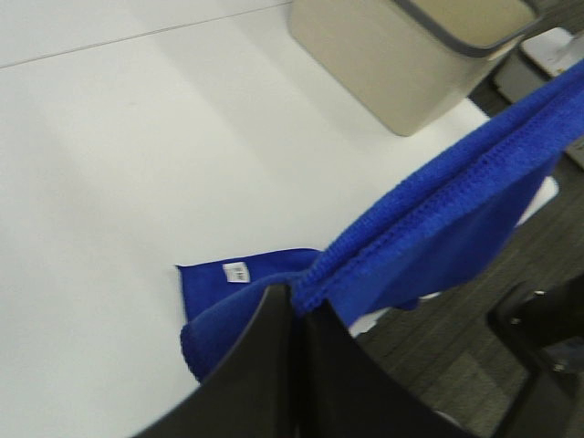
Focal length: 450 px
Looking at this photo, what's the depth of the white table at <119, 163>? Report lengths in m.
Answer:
0.59 m
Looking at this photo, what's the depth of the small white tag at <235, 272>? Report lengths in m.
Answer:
0.55 m
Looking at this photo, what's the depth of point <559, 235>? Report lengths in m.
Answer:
1.85 m
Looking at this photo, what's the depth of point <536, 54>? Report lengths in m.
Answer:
2.15 m
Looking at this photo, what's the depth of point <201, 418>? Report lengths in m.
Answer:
0.06 m
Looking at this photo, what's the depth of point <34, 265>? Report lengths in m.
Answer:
0.50 m
